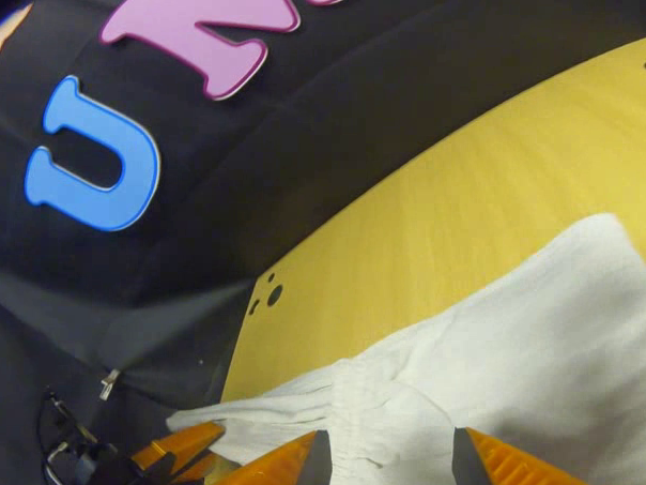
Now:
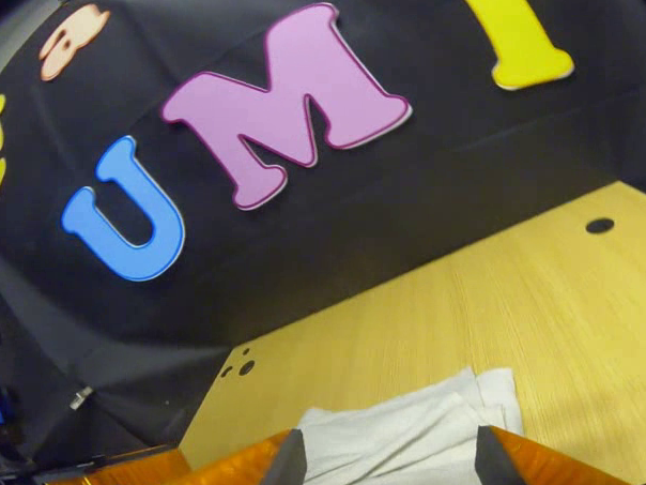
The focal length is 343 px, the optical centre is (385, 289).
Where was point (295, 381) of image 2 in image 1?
[336, 295]
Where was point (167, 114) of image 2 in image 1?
[107, 35]
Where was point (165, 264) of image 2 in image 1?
[146, 197]
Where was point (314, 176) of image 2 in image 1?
[301, 39]
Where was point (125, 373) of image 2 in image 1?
[147, 340]
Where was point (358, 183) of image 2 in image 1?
[359, 38]
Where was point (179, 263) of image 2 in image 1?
[161, 189]
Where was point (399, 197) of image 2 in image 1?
[415, 47]
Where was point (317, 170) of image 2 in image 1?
[303, 32]
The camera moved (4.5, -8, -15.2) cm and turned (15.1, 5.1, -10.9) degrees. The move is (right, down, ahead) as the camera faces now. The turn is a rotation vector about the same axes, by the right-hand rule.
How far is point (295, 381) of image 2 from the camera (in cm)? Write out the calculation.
Same point in image 1: (336, 295)
Lens distortion: too large to triangulate
Depth ≈ 64.6 cm
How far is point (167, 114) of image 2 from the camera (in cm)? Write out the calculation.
Same point in image 1: (107, 35)
Lens distortion: too large to triangulate
Depth ≈ 46.1 cm
